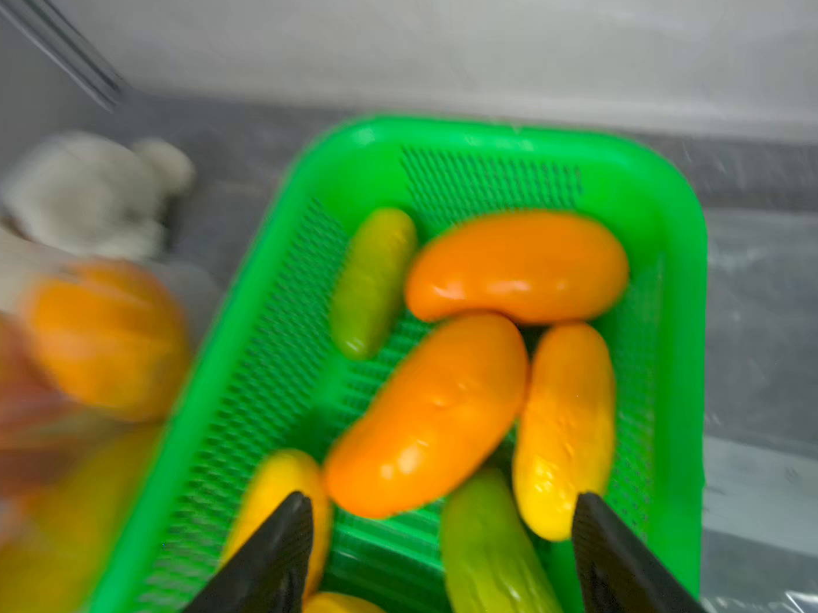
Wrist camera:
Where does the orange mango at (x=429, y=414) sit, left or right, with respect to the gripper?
My answer: left.
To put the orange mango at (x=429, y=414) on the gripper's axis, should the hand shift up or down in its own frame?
Move the gripper down.
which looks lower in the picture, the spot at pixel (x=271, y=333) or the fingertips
The fingertips are lower in the picture.
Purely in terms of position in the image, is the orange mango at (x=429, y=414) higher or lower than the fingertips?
In the image, the orange mango at (x=429, y=414) appears higher than the fingertips.
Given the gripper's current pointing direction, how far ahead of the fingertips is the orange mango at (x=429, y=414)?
Roughly 0.106 m ahead of the tips.
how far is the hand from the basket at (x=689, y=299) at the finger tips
The basket at (x=689, y=299) is 0.161 m away.
